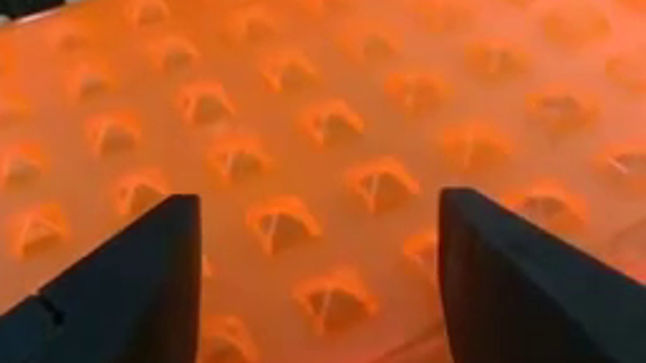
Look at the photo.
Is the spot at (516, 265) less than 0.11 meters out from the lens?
yes
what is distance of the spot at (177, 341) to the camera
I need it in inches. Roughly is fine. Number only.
4
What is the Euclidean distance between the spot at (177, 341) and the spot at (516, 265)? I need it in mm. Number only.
36
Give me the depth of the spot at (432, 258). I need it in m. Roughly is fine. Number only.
0.12
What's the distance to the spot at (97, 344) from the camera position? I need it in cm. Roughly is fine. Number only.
7
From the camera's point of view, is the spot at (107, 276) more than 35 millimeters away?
yes
